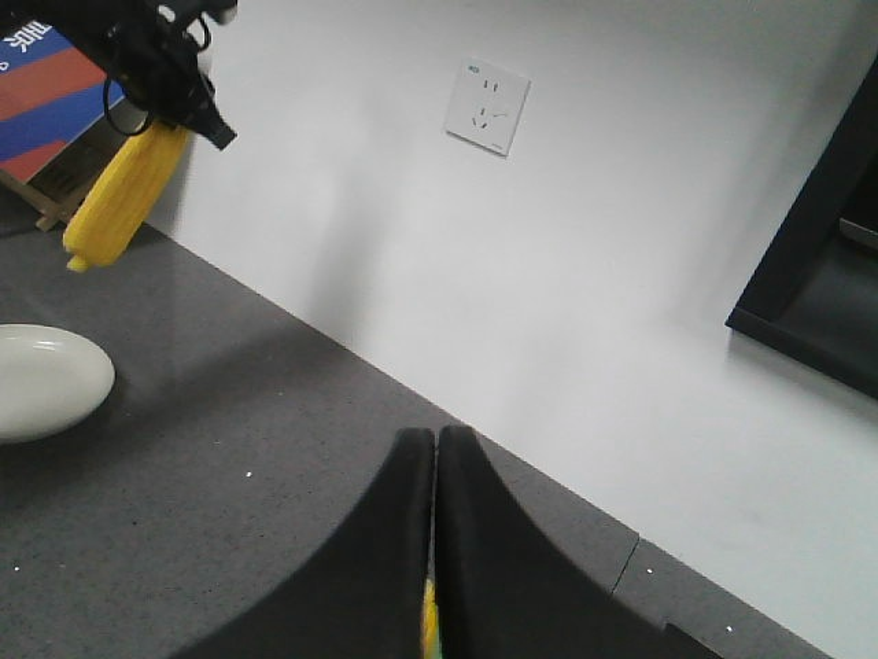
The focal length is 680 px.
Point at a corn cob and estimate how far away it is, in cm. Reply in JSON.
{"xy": [124, 195], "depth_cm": 57.4}
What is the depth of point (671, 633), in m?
0.703
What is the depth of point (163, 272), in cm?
101.4
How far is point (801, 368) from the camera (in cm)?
67.6
